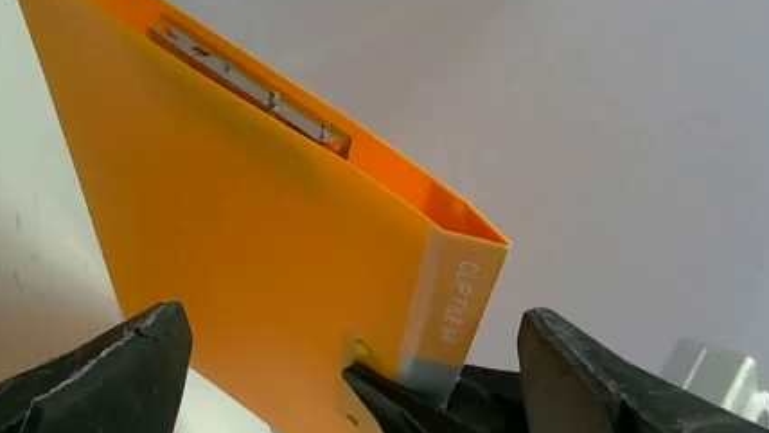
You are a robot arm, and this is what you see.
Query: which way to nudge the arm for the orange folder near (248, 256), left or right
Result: left
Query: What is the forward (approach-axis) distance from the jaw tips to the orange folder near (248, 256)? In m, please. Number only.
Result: 0.121
